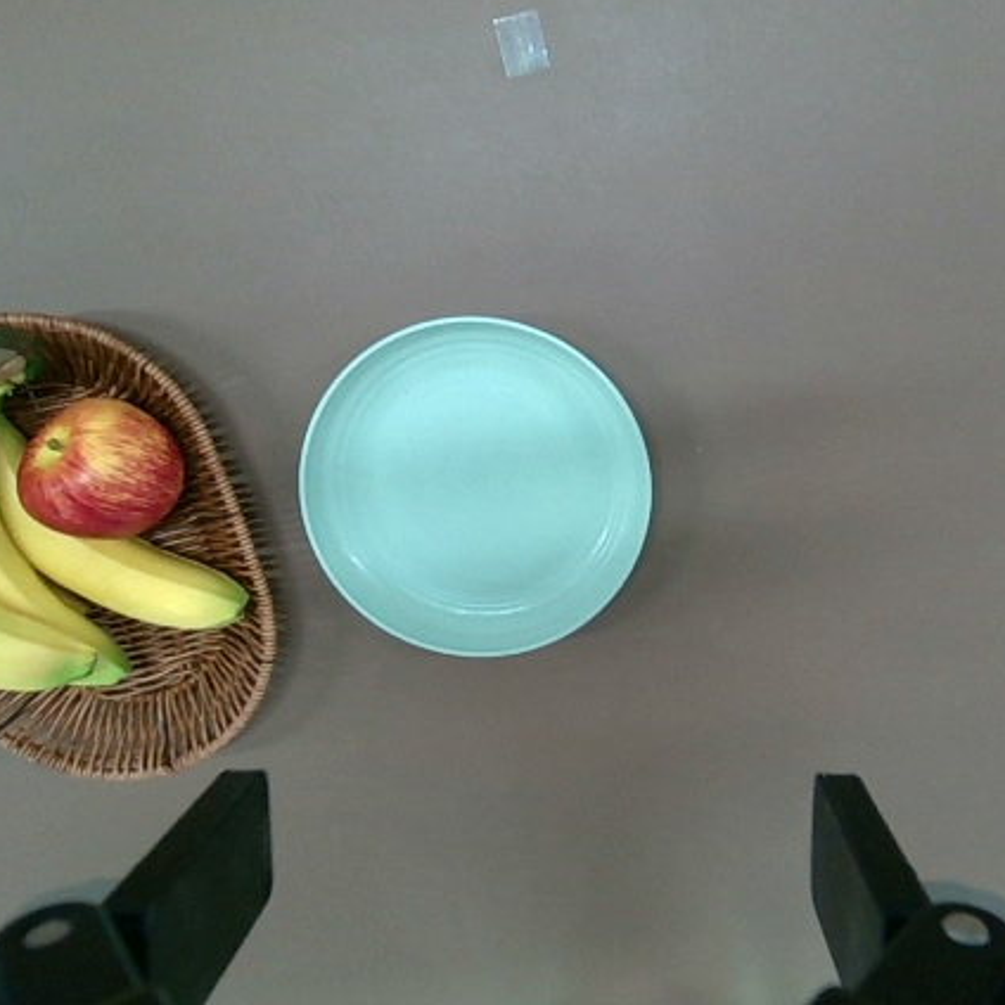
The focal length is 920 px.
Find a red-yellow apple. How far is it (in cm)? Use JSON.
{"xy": [103, 470], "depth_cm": 45.9}
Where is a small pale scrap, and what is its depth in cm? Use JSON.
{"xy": [525, 50], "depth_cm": 48.9}
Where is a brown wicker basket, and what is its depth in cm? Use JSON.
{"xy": [193, 690], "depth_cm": 55.6}
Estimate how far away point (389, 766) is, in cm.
58.0
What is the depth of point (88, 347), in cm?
49.1
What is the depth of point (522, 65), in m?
0.491
